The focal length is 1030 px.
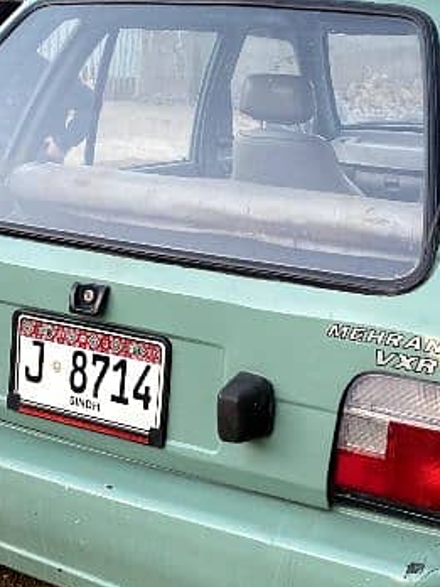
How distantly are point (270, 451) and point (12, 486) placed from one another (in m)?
0.56

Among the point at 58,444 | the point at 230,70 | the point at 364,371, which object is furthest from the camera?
the point at 230,70

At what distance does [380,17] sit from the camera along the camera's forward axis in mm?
2060

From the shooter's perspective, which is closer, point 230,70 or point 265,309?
point 265,309

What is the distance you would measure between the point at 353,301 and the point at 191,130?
1.03 m

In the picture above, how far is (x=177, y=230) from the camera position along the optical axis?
2057 millimetres

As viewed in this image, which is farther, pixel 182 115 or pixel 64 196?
pixel 182 115

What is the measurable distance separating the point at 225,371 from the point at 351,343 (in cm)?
25

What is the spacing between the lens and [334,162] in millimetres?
2279

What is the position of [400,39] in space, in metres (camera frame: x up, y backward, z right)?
(0.51, -2.03, 0.36)

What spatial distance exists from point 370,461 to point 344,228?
17.3 inches

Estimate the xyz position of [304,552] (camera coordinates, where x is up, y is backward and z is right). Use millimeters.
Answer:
(-445, -1803, 146)

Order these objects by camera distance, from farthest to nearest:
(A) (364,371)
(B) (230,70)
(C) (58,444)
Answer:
(B) (230,70) > (C) (58,444) > (A) (364,371)

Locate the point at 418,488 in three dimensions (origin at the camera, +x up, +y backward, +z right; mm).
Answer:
(-334, -1785, 343)

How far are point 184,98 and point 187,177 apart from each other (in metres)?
0.52

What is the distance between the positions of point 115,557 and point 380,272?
29.2 inches

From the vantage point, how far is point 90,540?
6.62ft

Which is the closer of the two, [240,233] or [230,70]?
[240,233]

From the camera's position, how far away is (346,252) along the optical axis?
1893 millimetres

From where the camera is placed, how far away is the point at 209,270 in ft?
6.36

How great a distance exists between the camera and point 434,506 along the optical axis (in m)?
1.79

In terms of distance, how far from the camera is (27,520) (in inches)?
82.3

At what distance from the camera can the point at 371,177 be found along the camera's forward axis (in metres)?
2.10
